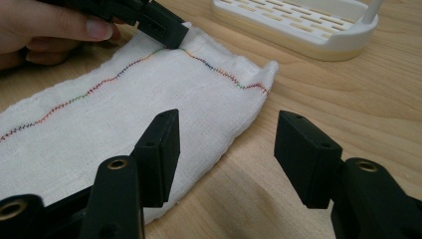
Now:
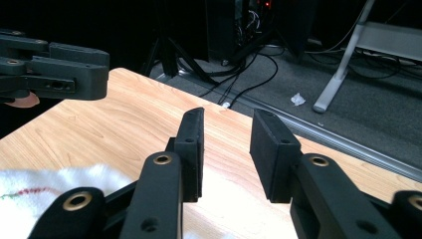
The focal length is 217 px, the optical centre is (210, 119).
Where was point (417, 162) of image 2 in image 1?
out of view
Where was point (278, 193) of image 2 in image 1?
on the gripper
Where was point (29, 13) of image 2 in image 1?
out of view
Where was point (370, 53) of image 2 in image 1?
out of view
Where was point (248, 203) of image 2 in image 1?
out of view
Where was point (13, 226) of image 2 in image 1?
out of view
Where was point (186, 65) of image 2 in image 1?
out of view
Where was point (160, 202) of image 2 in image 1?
on the gripper
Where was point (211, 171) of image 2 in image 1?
out of view
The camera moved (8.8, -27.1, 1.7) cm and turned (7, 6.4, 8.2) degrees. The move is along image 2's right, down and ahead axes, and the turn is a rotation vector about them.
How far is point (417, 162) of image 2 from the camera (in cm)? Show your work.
In image 1: out of view, so can't triangulate
Depth ≈ 98.1 cm
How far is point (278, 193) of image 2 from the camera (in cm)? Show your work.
In image 1: it moves with the camera, so can't triangulate
Depth ≈ 8.0 cm
